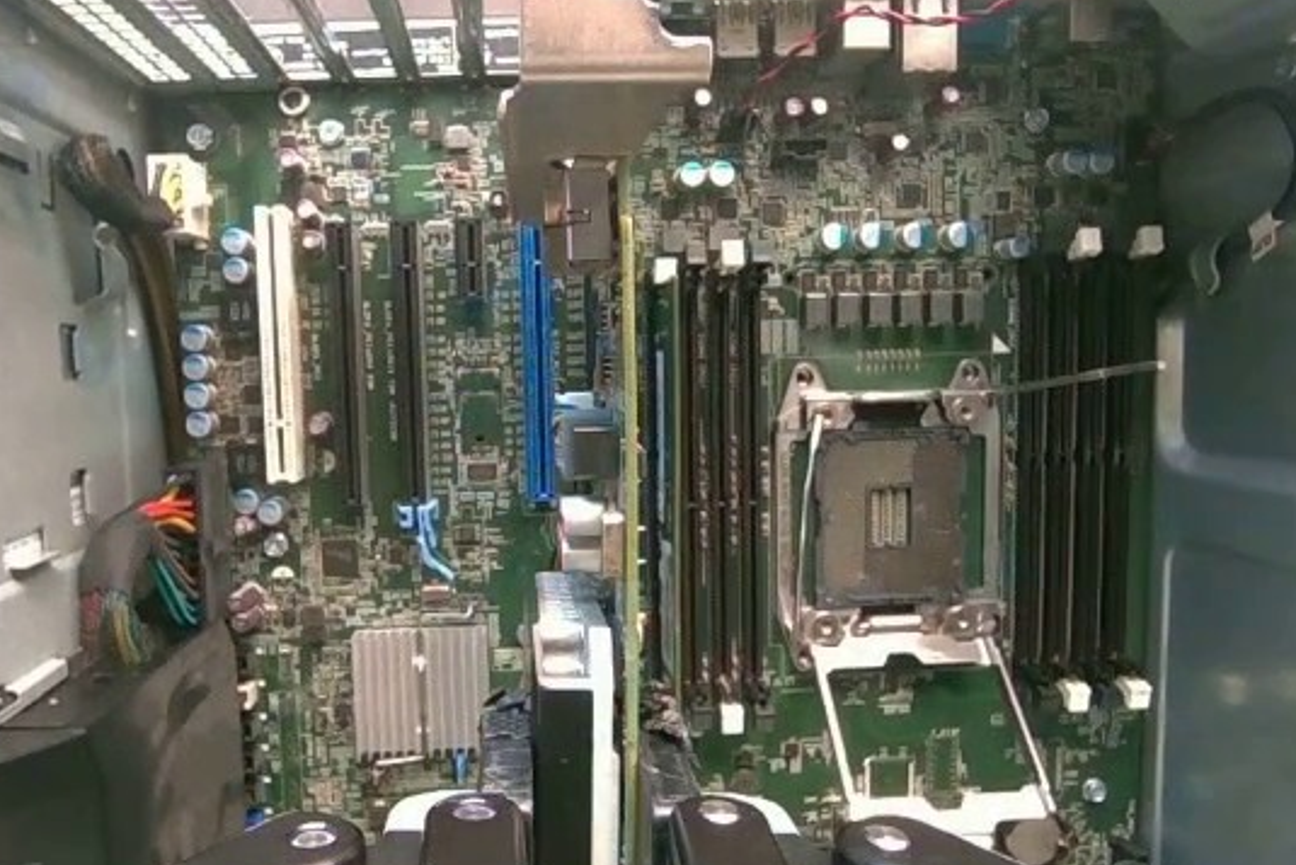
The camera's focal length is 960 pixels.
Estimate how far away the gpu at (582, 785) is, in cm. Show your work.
Real span ~ 1.1 cm
Edges: (534, 785), (618, 785)
Apparent span = 618 - 534 = 84 px
Distance from the camera = focal length * real span / apparent span = 960 * 1.1 / 84 = 12.6 cm
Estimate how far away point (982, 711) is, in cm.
32.6
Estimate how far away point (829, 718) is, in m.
0.292
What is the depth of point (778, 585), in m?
0.318
